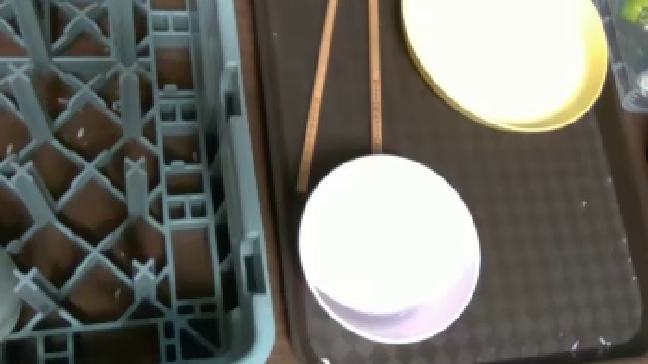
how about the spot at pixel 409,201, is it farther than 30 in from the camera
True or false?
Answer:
False.
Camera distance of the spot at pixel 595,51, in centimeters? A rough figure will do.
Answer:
51 cm.
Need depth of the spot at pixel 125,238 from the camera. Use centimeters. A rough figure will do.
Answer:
37 cm.
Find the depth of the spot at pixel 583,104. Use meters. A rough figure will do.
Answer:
0.49 m.
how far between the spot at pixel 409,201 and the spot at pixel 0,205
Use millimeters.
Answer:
255 mm.
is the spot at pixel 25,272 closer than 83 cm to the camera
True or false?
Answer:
True.
